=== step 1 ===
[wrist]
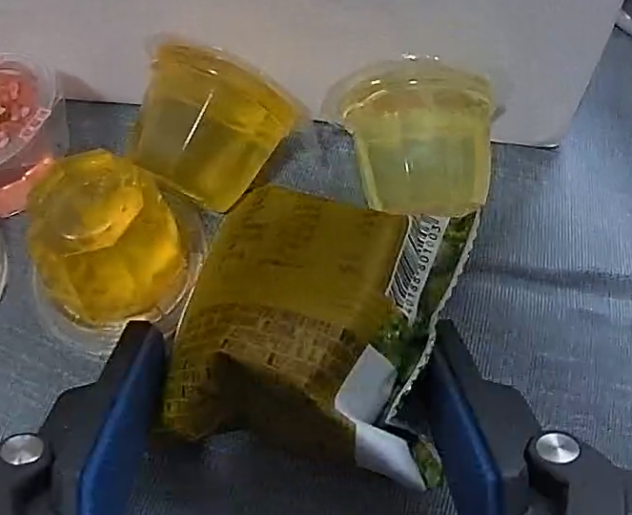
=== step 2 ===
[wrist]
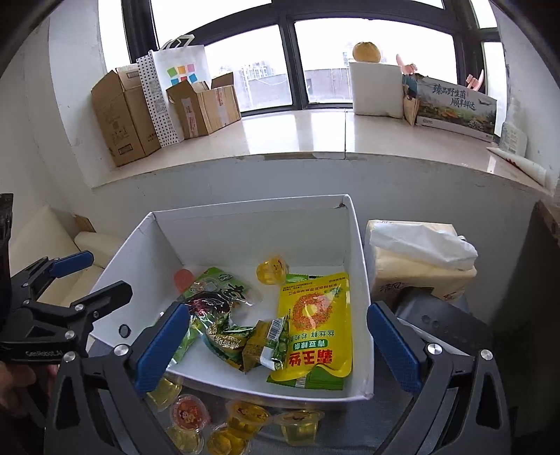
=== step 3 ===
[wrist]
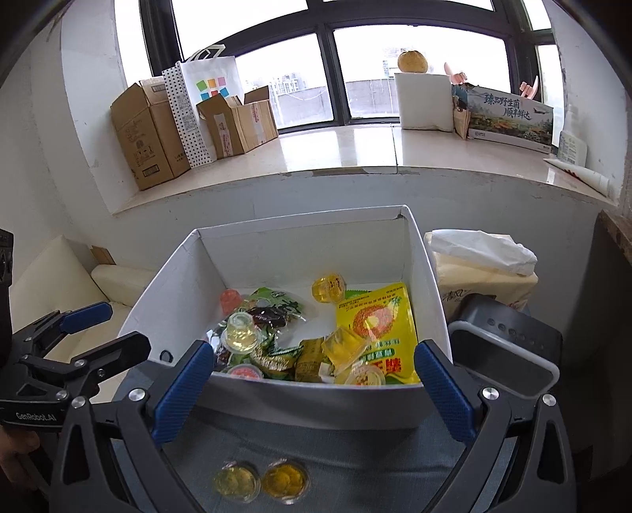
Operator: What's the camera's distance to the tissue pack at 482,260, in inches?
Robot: 7.6 inches or so.
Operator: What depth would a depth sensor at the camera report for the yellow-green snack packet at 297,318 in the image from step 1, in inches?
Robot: It's roughly 4.0 inches from the lens.
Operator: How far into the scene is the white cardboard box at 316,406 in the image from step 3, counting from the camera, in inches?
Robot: 5.7 inches, roughly.
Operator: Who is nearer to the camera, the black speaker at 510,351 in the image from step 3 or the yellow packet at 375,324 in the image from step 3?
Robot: That would be the black speaker.
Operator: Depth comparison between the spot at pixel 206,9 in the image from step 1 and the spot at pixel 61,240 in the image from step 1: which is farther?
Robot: Looks like the spot at pixel 206,9 in the image from step 1.
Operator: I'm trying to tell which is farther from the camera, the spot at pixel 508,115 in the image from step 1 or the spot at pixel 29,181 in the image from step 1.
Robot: It's the spot at pixel 508,115 in the image from step 1.
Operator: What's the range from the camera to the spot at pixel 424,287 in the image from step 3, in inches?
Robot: Roughly 7.5 inches.
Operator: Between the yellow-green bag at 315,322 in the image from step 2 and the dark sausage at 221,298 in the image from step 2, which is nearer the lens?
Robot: Pretty sure it's the yellow-green bag.
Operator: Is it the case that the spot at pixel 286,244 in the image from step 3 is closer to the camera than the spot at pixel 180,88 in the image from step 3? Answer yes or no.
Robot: Yes
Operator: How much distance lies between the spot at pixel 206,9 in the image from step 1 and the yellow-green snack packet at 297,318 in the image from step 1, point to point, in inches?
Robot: They're about 3.2 inches apart.
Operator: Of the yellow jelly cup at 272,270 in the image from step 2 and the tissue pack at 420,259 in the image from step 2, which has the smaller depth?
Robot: Pretty sure it's the tissue pack.
